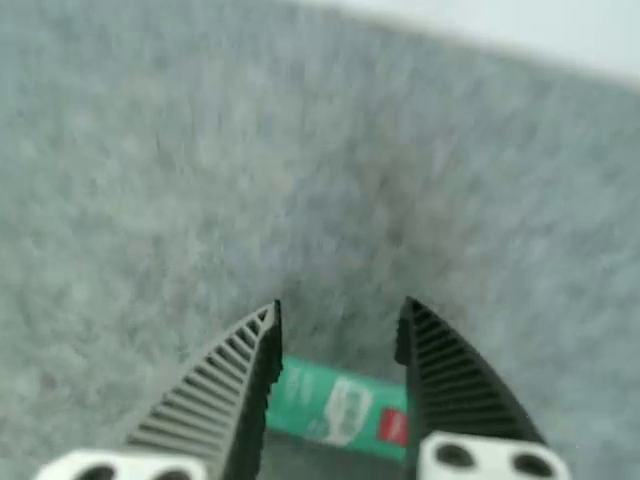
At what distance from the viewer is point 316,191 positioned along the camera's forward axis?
182mm

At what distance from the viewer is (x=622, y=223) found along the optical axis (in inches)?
8.20

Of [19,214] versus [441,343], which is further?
[19,214]

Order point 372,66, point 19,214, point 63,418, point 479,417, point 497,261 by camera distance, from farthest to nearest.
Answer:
point 372,66 > point 497,261 > point 19,214 > point 63,418 > point 479,417

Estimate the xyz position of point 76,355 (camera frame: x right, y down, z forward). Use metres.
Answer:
(-0.075, 0.036, 0.141)

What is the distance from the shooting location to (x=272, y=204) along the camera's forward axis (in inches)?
6.91

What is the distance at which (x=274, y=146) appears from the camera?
0.611 ft

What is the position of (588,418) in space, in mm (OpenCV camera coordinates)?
(100, 66, 168)

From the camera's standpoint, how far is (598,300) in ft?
0.620

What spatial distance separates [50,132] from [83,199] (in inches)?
1.22

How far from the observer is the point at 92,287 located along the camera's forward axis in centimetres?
15.0

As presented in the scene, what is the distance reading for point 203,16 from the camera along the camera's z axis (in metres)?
0.203

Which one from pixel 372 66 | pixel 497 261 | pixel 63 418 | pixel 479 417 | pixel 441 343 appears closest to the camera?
pixel 479 417

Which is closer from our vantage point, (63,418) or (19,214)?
(63,418)

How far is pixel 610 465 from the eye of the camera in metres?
0.162

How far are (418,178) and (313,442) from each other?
113mm

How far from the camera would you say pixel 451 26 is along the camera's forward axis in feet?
0.741

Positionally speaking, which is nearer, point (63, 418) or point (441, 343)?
point (441, 343)

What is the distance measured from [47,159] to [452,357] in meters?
0.152

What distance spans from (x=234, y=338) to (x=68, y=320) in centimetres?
6.9

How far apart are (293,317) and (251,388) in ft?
0.217

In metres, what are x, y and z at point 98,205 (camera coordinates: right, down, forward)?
(-0.078, -0.012, 0.161)

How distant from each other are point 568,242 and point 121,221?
182mm
